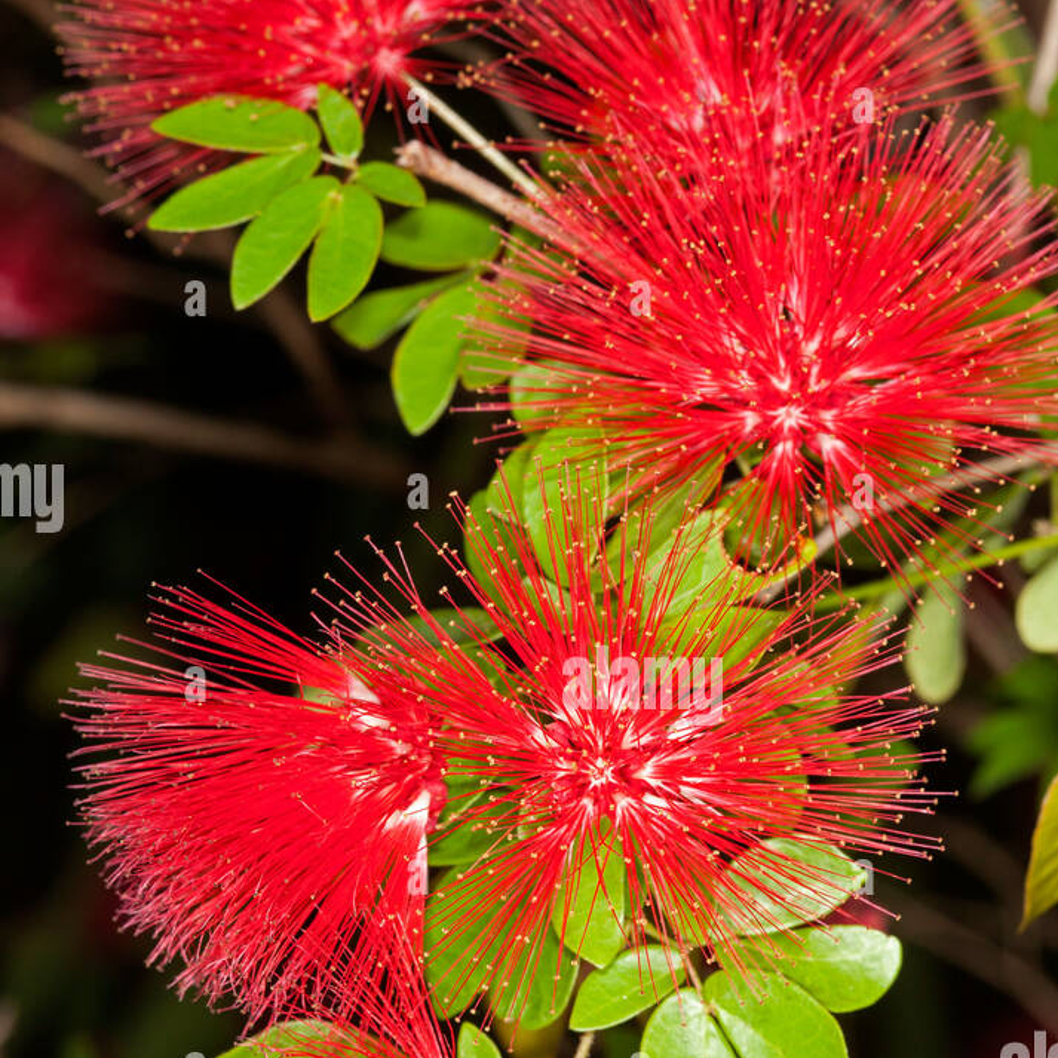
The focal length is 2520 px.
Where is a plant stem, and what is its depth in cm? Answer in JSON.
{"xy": [475, 140], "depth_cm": 29.0}
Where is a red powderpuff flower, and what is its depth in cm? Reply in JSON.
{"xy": [802, 322], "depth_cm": 27.6}
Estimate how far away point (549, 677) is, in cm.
26.3
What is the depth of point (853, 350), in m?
0.276
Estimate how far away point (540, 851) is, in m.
0.264
